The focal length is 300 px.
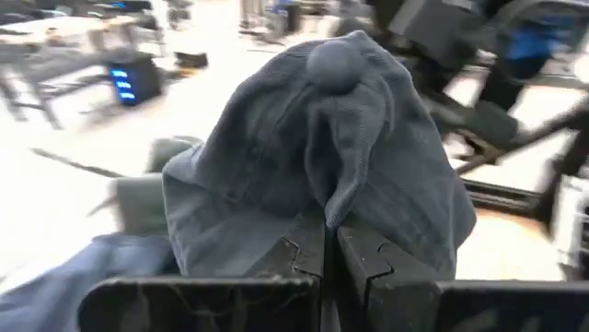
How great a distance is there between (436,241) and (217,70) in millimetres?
4410

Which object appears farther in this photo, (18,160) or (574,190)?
(18,160)

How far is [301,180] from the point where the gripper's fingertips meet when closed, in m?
0.017

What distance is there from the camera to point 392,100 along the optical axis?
0.348 ft

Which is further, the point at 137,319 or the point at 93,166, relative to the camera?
the point at 93,166

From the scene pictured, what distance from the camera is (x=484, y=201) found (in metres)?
0.637

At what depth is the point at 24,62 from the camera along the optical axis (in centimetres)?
254.7

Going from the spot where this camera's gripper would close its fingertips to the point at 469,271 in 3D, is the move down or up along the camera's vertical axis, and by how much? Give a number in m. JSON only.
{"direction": "down", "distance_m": 0.157}

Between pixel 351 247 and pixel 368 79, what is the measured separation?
0.059 m

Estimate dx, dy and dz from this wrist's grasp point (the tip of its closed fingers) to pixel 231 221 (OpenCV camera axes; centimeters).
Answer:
(-3.6, 0.2, 1.1)

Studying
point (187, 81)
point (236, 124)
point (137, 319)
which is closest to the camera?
point (137, 319)

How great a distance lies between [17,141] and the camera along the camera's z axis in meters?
2.593

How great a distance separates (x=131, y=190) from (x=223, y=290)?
0.275 m

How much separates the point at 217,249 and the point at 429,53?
0.194m

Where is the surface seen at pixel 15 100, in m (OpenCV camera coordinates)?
(-2.659, -0.637, 2.788)

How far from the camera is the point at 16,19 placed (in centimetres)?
268.7

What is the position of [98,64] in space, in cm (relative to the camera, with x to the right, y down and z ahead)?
(-196.1, -103.0, 291.2)

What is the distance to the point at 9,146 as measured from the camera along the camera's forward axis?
2.531m

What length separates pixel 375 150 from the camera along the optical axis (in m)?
0.107

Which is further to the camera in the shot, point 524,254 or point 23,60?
point 23,60

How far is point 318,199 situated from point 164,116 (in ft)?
10.455

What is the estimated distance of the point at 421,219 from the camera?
11.3 cm

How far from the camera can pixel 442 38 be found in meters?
0.204

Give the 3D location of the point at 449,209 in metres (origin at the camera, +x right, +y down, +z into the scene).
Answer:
(0.061, 0.017, 0.119)

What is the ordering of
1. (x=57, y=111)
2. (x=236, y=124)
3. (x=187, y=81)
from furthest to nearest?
(x=187, y=81) > (x=57, y=111) > (x=236, y=124)

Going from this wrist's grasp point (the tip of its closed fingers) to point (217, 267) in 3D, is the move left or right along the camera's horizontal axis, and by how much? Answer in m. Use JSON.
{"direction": "left", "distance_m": 0.041}

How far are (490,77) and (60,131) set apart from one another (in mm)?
3452
